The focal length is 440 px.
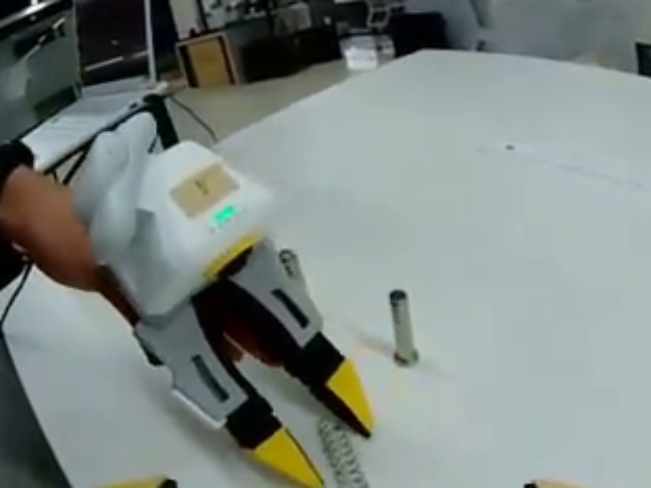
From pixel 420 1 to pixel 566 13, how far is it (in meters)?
3.638

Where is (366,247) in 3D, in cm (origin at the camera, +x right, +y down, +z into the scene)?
(3.8, 0.3, 40.8)

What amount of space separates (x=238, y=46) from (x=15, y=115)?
3.131m

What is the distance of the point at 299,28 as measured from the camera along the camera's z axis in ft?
16.445

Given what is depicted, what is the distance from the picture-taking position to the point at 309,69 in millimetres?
4936

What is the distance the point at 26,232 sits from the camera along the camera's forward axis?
21.3cm

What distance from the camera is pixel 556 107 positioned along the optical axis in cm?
64.2

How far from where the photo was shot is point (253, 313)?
23.2 centimetres

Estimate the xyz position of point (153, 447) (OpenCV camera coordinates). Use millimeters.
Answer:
(-121, 137, 265)

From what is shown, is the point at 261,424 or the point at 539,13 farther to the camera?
the point at 539,13

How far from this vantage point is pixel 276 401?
0.923ft

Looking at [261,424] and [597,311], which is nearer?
[261,424]

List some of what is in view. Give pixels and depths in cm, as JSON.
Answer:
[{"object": "spring", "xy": [343, 459], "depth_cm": 23.5}]

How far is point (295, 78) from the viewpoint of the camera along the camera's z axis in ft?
15.296

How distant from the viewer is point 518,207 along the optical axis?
41.5 centimetres

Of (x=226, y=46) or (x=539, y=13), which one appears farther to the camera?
(x=226, y=46)

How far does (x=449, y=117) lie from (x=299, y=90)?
147.70 inches

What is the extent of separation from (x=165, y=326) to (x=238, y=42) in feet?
17.064
